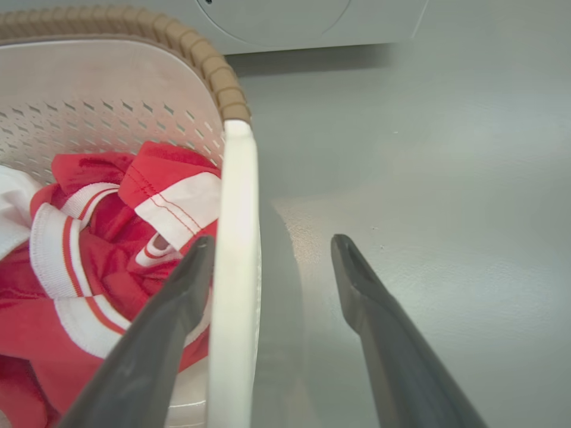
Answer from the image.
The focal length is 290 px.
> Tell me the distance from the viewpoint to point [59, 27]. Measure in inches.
Around 5 in.
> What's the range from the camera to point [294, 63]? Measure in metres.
Roughly 0.28 m from the viewpoint.
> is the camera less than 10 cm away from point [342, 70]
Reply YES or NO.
NO.
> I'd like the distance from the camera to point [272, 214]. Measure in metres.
Approximately 0.24 m.
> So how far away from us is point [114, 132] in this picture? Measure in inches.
About 7 in.
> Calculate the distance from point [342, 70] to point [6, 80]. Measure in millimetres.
Best guess: 244 mm.
